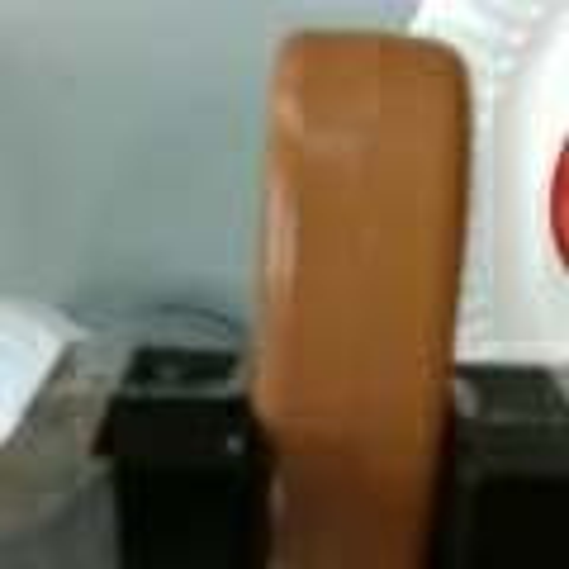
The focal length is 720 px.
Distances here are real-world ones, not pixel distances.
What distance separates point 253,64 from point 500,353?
146mm

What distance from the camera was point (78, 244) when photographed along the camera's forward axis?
374mm

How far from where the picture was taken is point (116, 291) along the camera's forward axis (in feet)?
1.165

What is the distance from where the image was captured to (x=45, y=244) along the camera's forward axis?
39.5 cm

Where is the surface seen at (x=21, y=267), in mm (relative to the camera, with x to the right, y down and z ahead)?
(-164, -23, 415)

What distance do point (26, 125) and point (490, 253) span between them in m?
0.285

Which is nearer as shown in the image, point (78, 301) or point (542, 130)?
point (542, 130)

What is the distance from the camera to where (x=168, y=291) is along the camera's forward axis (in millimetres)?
328

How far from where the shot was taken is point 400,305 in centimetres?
5.7

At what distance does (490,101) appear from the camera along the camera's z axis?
20.2 centimetres

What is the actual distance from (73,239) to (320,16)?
7.47 inches

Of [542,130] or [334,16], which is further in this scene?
[334,16]

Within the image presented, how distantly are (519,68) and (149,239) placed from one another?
0.631 feet

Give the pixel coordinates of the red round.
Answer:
[561,201]

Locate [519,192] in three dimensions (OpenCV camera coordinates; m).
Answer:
(0.061, -0.033, 0.207)

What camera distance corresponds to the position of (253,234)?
0.289 m

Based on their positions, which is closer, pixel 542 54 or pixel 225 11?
pixel 542 54

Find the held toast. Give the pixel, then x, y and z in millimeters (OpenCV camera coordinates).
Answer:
[362,272], at (4, -3, 56)

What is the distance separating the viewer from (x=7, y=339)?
233 mm
